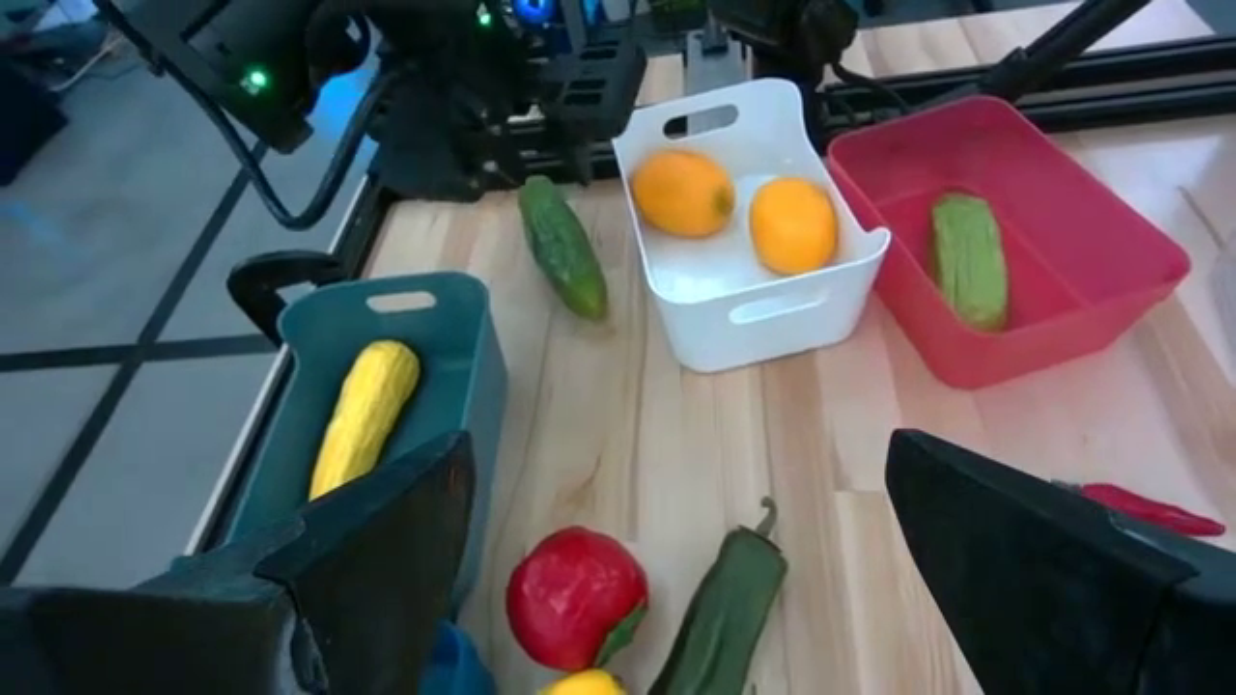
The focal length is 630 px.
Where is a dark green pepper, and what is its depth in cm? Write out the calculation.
Position in the image: (725, 609)
Opposite edges: (698, 591), (766, 623)
Size in the image = sqrt((766 - 698)^2 + (623 - 591)^2) = 75 px
True size ≈ 3.4 cm
Depth = focal length * true size / size in the image = 630 * 3.4 / 75 = 28.6 cm
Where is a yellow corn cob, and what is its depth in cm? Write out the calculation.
Position in the image: (364, 416)
Opposite edges: (335, 410), (386, 437)
Size in the image = sqrt((386 - 335)^2 + (437 - 410)^2) = 58 px
True size ≈ 3.6 cm
Depth = focal length * true size / size in the image = 630 * 3.6 / 58 = 39.1 cm
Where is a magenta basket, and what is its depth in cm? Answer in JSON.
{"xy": [1082, 232], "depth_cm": 38.0}
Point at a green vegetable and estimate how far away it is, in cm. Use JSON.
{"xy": [970, 261], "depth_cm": 38.1}
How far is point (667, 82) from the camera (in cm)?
62.4
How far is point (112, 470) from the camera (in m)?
1.55
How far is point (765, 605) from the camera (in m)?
0.30
